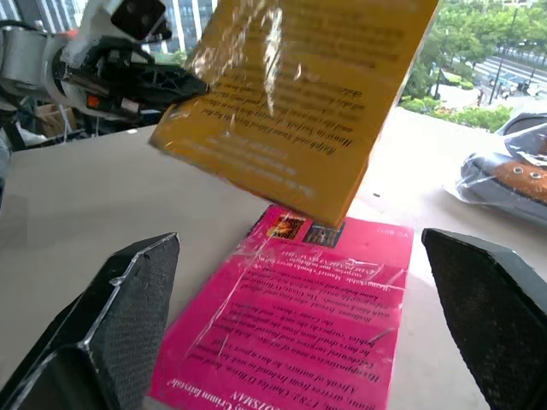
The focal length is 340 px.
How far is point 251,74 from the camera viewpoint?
0.797 feet

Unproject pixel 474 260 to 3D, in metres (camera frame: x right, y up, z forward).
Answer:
(0.047, -0.013, 0.076)

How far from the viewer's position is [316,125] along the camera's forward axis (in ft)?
0.685

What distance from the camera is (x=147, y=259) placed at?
0.079 meters

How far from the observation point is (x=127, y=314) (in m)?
0.068

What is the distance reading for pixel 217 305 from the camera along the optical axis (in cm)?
25.5

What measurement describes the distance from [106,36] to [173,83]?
7.1cm

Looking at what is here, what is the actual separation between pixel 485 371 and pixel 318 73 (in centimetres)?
19.2

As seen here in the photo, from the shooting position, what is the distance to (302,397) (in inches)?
7.44

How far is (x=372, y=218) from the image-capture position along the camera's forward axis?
393 millimetres

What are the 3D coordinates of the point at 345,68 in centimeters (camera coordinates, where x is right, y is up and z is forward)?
(4.8, 8.5, 21.1)

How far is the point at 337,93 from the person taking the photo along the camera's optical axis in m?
0.209

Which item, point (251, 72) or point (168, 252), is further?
point (251, 72)

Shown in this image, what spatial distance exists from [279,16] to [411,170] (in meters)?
0.336

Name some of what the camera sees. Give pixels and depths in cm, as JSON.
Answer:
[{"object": "book", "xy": [300, 102], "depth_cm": 21.9}]

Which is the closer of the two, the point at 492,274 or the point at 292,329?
the point at 492,274

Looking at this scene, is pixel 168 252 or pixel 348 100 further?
pixel 348 100

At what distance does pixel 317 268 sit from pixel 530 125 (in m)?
0.343
